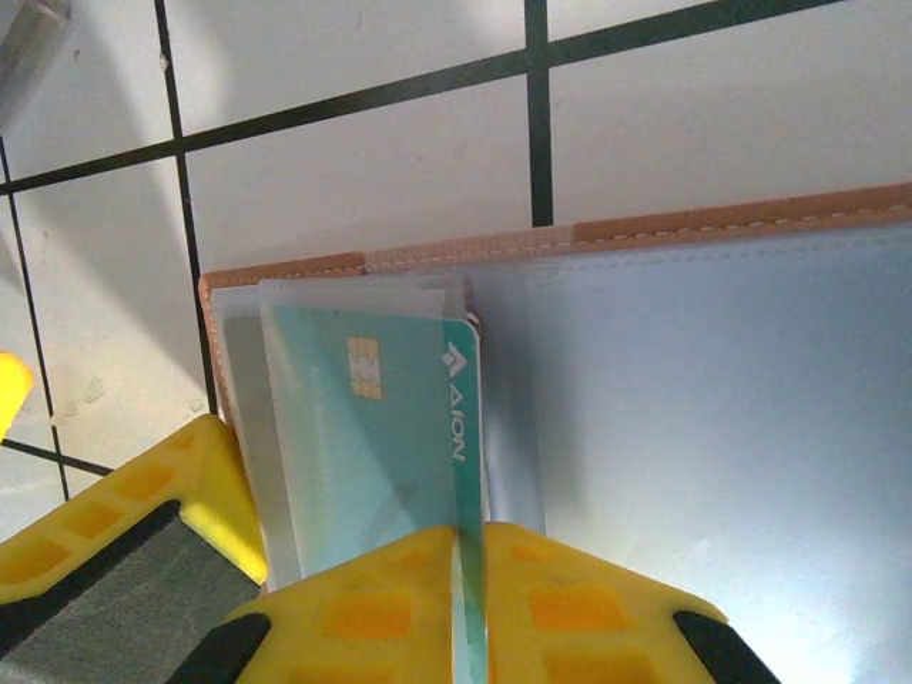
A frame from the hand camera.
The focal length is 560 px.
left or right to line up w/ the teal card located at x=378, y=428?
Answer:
Left.
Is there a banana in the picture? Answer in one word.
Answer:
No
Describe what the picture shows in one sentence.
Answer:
A yellow gripper holds a teal AION card with a gold chip, partly inside a clear sleeve of a brown-edged holder lying on white tiles with dark grout.
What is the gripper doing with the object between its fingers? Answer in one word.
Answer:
Gripping
